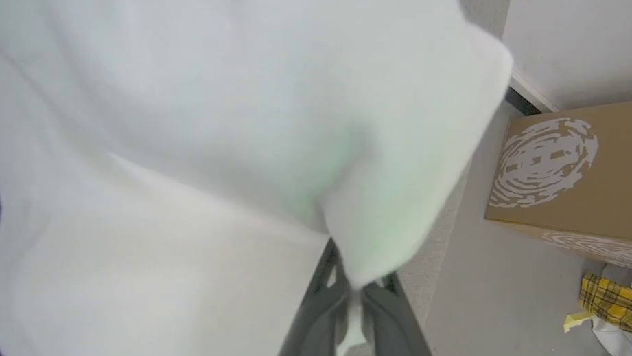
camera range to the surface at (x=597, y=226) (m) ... 0.50
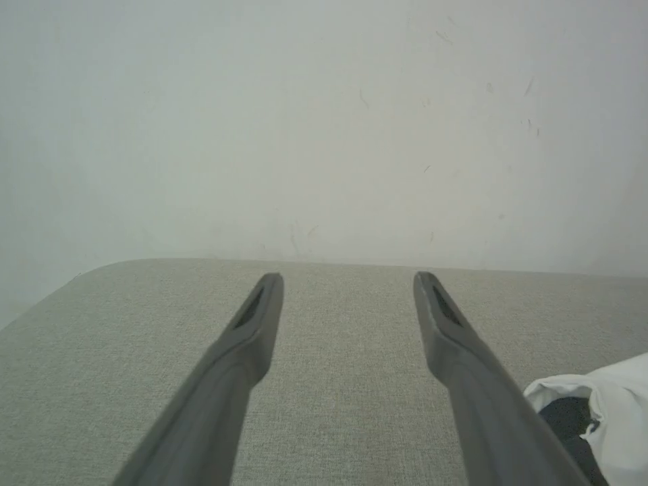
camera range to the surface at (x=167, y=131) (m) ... 0.57
